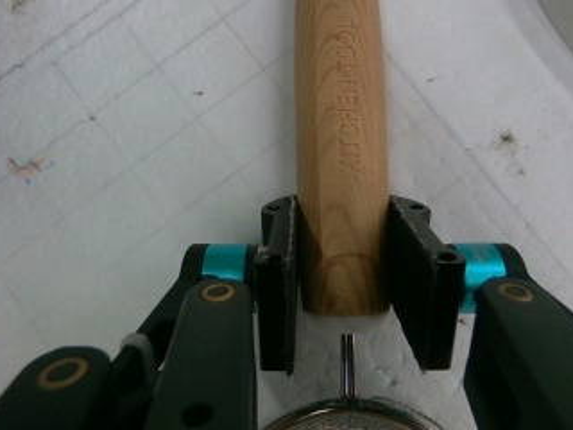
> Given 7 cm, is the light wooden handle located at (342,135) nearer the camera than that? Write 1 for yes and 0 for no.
0
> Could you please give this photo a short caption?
Gripper around a wooden kitchen tool handle
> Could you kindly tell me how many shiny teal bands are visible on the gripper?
There are two shiny teal bands, one on each side.
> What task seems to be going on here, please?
The gripper seems to be grasping or releasing a kitchen utensil by its wooden handle.
